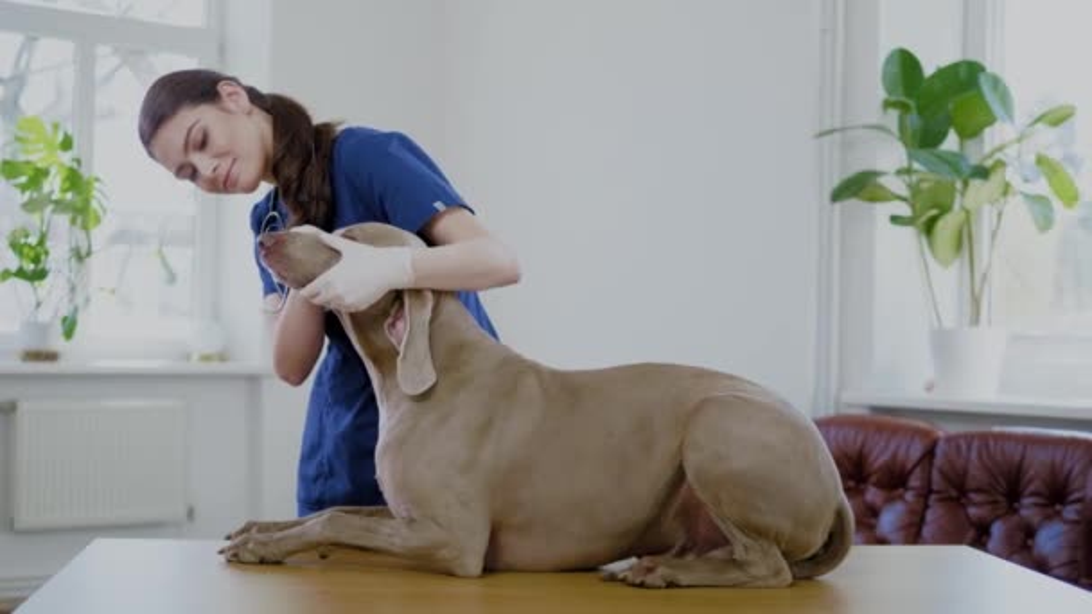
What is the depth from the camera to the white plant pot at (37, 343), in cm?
428.5
